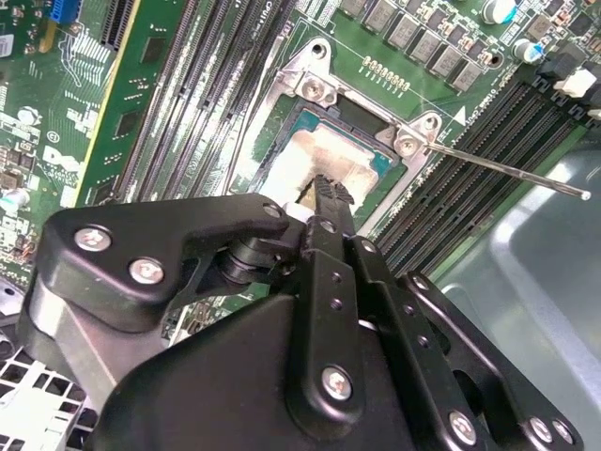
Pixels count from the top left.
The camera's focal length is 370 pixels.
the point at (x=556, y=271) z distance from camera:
0.152 metres
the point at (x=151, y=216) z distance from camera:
0.083 metres
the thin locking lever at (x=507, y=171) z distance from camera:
0.117 metres
